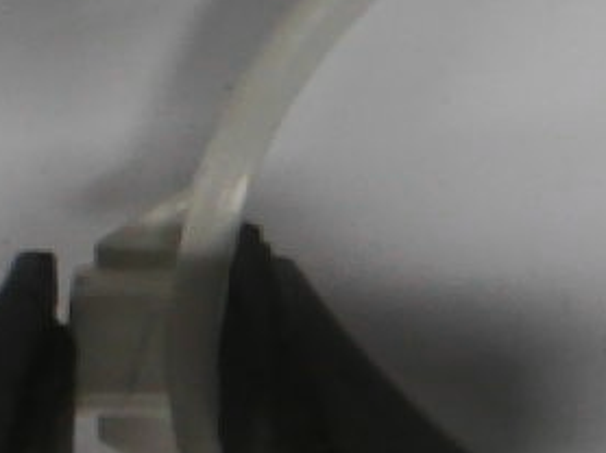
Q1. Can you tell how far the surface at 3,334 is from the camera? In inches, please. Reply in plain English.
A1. Maybe 4.0in.

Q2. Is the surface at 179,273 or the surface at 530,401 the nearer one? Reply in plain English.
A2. The surface at 179,273 sits closer.

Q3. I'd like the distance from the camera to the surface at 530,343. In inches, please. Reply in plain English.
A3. 6.6in, roughly.

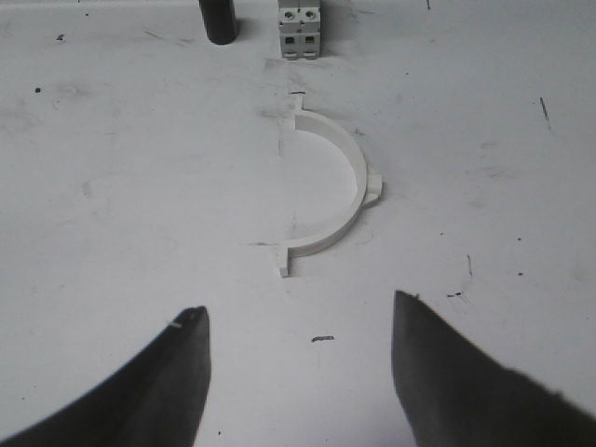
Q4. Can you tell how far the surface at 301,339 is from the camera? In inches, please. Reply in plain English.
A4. Maybe 12.4in.

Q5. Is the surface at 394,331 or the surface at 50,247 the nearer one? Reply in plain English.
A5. The surface at 394,331 sits closer.

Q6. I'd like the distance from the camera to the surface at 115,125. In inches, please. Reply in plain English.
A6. 15.7in, roughly.

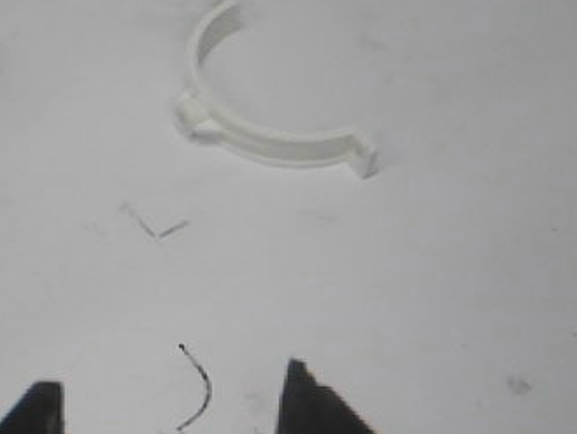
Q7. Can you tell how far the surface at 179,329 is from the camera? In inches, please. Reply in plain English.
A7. Maybe 15.0in.

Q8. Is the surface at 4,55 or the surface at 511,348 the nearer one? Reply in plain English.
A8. The surface at 511,348 sits closer.

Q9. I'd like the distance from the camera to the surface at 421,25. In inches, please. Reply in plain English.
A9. 20.8in, roughly.

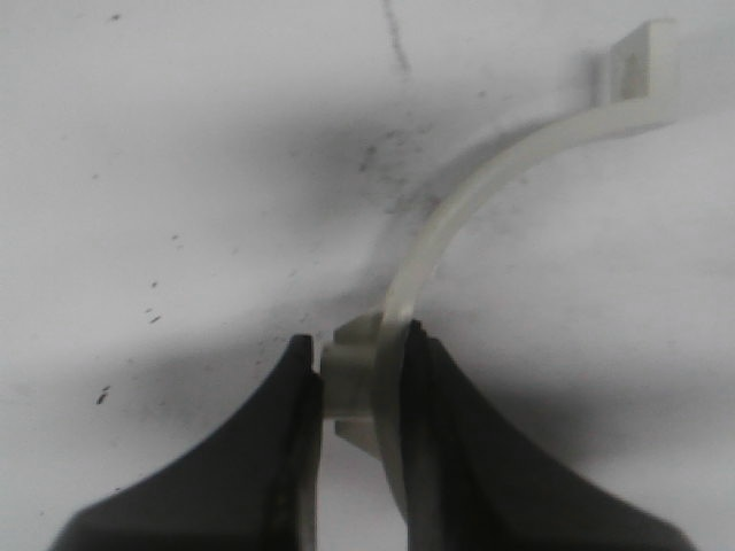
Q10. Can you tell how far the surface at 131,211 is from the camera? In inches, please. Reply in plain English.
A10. Maybe 5.7in.

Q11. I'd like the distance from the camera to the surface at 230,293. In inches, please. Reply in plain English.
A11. 5.7in, roughly.

